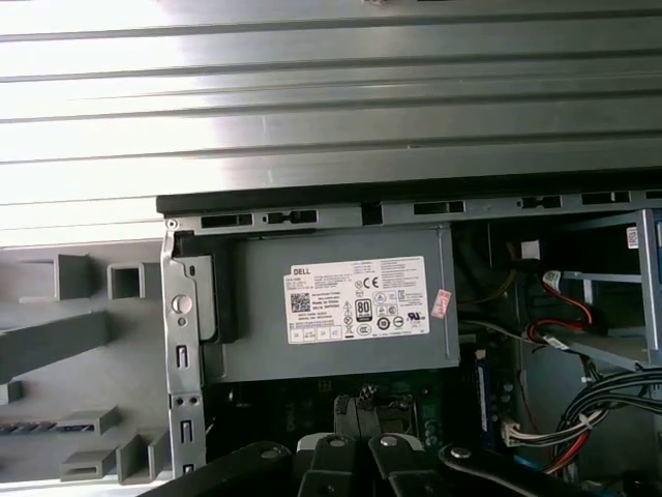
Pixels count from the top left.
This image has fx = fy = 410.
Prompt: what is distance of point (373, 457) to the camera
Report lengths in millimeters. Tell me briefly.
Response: Point (373, 457) sits about 104 mm away.

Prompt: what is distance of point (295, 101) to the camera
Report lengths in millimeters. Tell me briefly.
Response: Point (295, 101) sits about 385 mm away.

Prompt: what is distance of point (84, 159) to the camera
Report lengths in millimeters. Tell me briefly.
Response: Point (84, 159) sits about 380 mm away.

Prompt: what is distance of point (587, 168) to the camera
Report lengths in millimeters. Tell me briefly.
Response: Point (587, 168) sits about 386 mm away.

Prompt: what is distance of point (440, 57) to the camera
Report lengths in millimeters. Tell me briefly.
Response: Point (440, 57) sits about 388 mm away.

